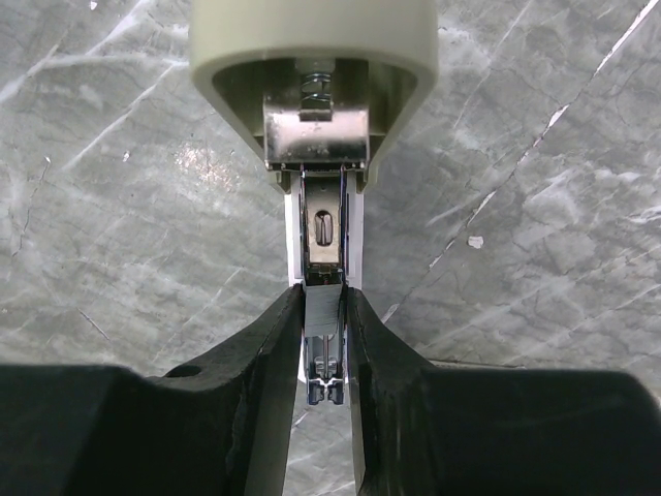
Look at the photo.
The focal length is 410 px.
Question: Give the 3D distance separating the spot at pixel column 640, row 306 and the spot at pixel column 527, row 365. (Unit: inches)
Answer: 2.3 inches

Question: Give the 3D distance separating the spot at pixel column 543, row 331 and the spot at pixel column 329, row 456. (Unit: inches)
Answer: 4.9 inches

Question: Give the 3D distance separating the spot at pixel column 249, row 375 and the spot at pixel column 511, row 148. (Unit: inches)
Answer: 5.3 inches

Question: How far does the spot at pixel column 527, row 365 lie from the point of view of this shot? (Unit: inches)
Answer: 7.6 inches

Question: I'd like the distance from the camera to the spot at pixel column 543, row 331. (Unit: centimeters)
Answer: 18.8 centimeters

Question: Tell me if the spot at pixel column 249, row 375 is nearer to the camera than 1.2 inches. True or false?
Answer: false

